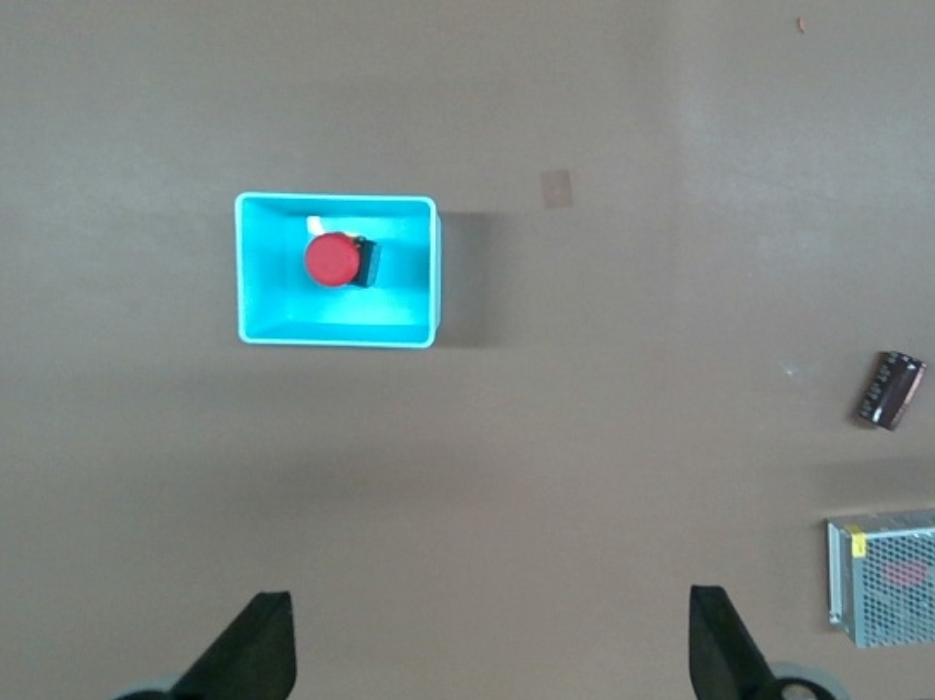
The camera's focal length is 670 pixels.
Give the up/down error between the gripper's forward axis and the red button at 330,253, measured in the wrist camera view. [millimetres] -> up: 104
The red button at 330,253 — depth? [millimetres] Digits only. -> 469
Need the left-right offset of the red button at 330,253 wrt the fingertips. [millimetres] -> left: 135
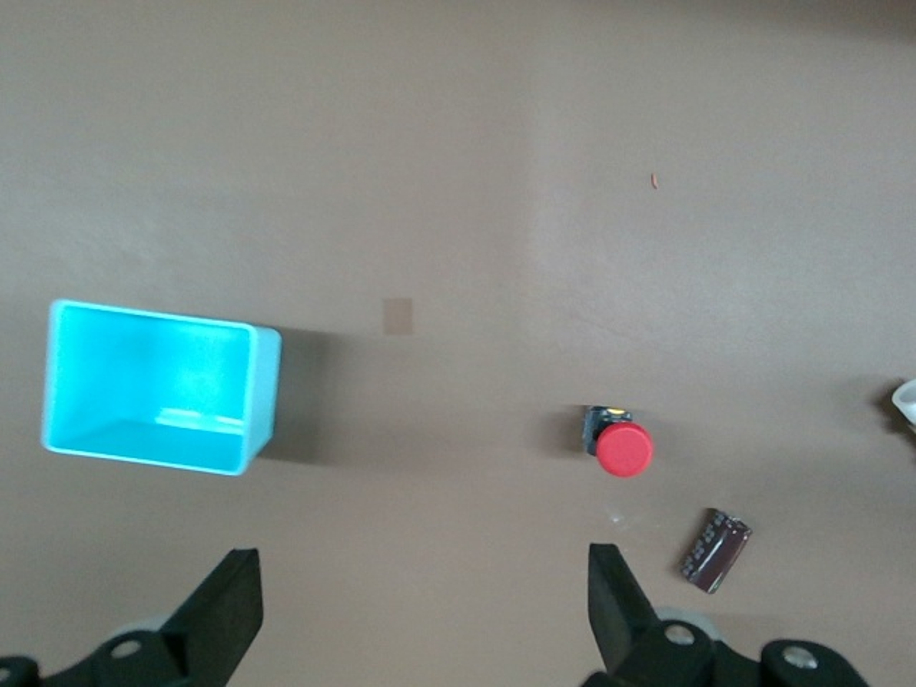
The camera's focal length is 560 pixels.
The red button — depth? [millimetres] Digits only. -> 374
Need the left-right offset of the red button wrt the fingertips. [millimetres] -> right: 120
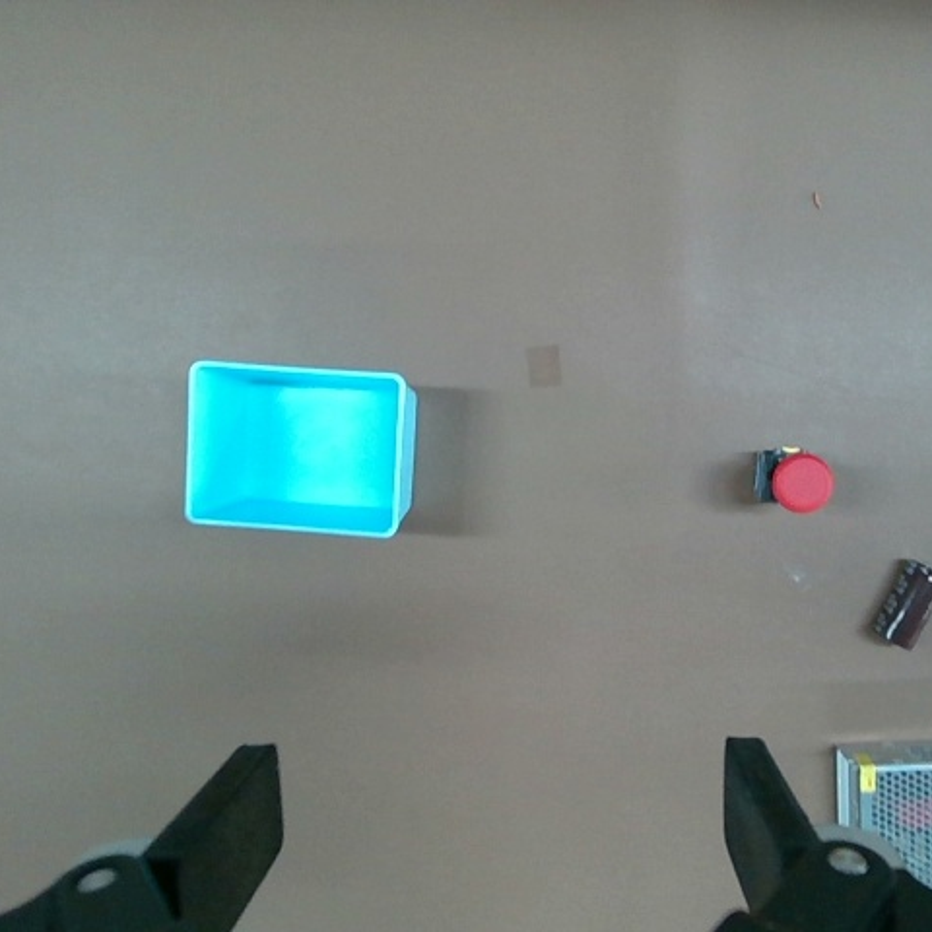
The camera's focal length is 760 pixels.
The red button — depth? [millimetres] Digits only. -> 477
Need the left-right offset of the red button wrt the fingertips. [millimetres] -> right: 169
